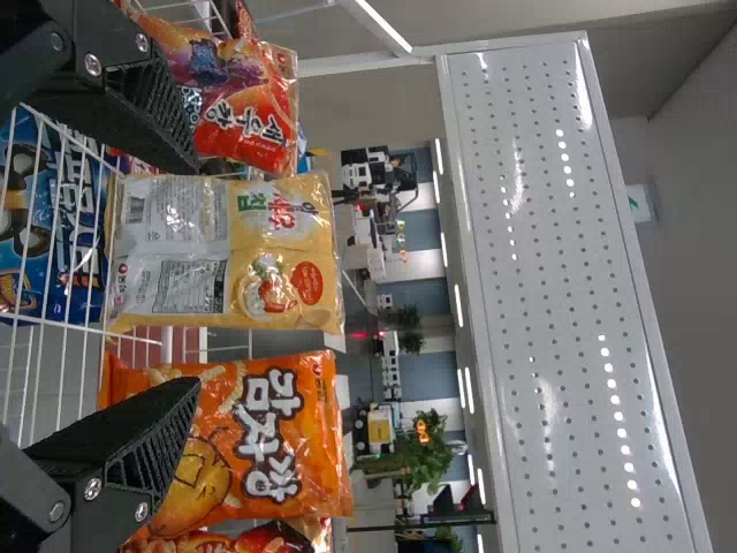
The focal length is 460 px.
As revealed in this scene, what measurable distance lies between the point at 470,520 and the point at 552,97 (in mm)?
5711

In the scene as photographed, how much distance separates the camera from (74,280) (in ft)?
1.482

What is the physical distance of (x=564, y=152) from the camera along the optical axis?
1.701 feet

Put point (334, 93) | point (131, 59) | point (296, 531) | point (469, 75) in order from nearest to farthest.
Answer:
1. point (131, 59)
2. point (296, 531)
3. point (469, 75)
4. point (334, 93)

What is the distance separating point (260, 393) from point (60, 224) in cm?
26.4

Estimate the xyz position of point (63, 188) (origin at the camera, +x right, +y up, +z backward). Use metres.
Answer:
(-0.312, 0.086, -0.453)

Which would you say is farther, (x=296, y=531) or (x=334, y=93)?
(x=334, y=93)

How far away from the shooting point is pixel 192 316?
0.428 metres

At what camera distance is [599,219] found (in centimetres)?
49.7

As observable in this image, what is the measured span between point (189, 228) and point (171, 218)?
0.020 meters

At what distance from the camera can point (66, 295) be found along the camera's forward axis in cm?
44.8

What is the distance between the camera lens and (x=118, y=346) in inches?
17.09

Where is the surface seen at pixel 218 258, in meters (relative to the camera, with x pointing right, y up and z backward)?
(-0.152, 0.015, -0.442)

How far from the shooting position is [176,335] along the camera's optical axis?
0.515 metres

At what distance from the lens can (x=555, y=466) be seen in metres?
0.441

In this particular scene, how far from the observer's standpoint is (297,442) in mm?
428

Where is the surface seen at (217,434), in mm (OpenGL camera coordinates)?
(-138, -143, -399)

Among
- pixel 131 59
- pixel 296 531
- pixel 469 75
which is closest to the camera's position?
pixel 131 59

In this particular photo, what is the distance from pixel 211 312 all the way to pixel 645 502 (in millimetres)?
451

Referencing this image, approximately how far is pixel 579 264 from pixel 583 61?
25.7 centimetres

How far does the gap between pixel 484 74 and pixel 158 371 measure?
490 millimetres

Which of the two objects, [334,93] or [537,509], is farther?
[334,93]

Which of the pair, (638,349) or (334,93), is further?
(334,93)
